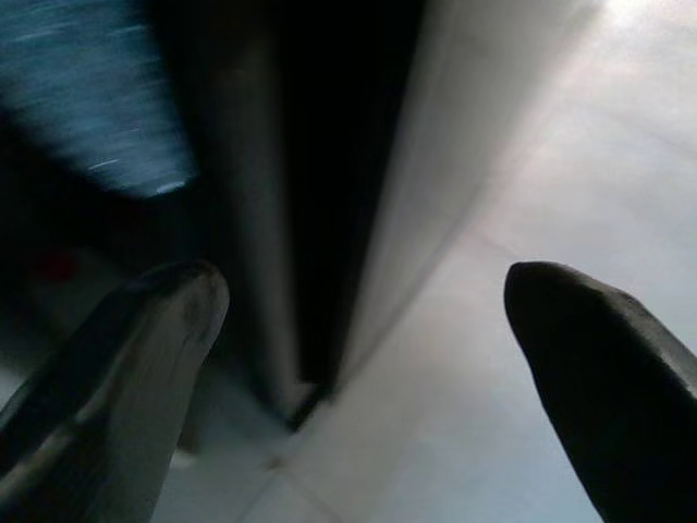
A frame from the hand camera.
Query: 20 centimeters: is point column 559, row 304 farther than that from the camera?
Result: nope
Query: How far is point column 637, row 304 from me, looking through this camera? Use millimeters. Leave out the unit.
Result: 72
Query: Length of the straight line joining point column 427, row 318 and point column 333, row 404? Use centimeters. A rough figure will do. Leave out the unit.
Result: 23
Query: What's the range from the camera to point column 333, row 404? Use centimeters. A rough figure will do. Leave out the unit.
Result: 77
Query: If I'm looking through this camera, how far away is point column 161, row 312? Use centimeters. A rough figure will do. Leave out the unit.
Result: 7
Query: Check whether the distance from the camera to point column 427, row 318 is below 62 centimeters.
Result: nope
